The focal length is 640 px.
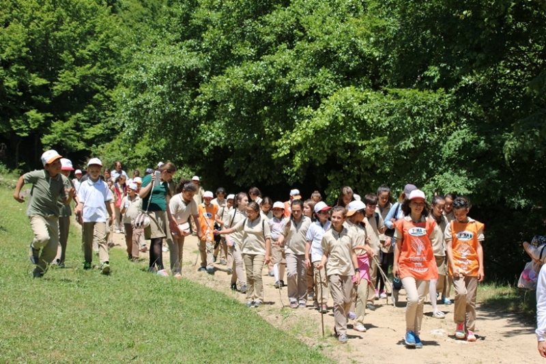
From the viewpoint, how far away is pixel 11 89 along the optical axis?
38.0 metres

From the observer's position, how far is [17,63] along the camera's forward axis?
129 feet

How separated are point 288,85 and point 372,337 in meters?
11.7

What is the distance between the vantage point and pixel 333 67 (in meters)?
18.9

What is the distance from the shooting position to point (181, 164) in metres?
28.3

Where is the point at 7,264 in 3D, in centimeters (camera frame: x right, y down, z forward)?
(-417, 130, 1010)

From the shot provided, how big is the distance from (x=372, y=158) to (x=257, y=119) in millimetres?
5334

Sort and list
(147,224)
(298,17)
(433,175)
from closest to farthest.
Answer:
(147,224)
(433,175)
(298,17)

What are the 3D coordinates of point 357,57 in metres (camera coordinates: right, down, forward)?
(2.44, -3.59, 18.44)

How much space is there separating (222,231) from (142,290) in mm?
2415

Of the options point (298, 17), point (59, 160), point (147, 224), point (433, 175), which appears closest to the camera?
point (59, 160)

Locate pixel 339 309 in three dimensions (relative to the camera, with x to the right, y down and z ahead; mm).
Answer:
(872, 1663, 8406)

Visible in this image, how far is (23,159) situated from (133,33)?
1353cm

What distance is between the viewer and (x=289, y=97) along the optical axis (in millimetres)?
19938

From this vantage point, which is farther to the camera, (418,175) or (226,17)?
(226,17)

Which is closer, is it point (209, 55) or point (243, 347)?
point (243, 347)

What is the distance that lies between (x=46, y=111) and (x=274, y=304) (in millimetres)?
33908

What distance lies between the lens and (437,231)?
10.8 m

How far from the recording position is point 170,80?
24.5m

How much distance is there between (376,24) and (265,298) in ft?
27.2

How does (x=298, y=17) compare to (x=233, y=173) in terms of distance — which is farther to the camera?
(x=233, y=173)

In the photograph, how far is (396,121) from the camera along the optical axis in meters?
14.0

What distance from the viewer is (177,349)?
6.91 m
